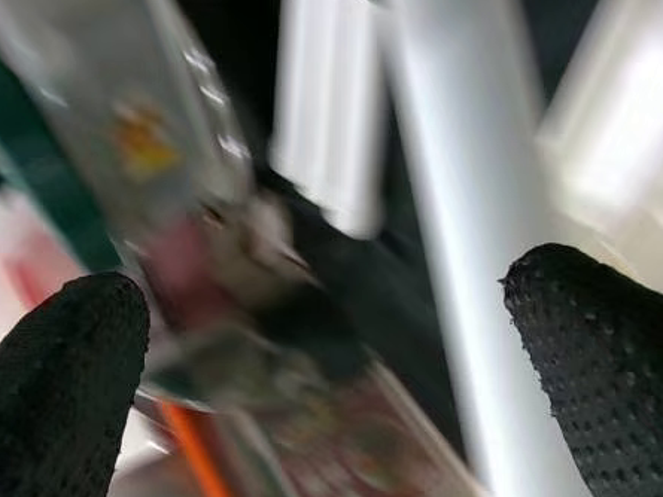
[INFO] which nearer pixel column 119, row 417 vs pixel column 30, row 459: pixel column 30, row 459
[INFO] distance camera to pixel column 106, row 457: 8.1 cm
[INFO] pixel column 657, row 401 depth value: 6.8 cm
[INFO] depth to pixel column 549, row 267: 9.3 cm
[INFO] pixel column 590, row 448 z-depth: 8.3 cm
